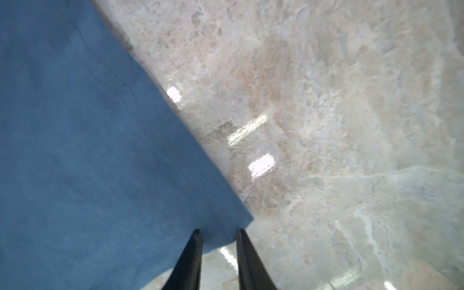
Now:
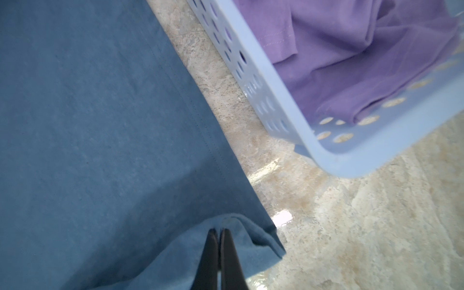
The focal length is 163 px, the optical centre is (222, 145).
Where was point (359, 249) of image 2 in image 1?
[281, 52]
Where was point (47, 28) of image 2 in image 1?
out of view
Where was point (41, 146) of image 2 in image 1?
out of view
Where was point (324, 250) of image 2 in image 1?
[211, 59]
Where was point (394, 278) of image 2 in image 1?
[344, 107]
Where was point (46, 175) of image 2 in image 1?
out of view
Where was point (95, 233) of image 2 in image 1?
out of view
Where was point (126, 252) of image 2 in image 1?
out of view
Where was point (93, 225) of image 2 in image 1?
out of view
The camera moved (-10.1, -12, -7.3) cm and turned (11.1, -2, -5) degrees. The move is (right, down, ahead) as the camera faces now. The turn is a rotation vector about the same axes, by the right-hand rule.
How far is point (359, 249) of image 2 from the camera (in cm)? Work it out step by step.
Match in image 1: (281, 52)
Lens distortion: small, but non-square pixels can throw off triangulation
Estimated depth ≈ 16.1 cm
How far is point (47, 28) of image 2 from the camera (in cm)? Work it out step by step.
Match in image 1: out of view, so can't triangulate
Estimated depth ≈ 14.3 cm
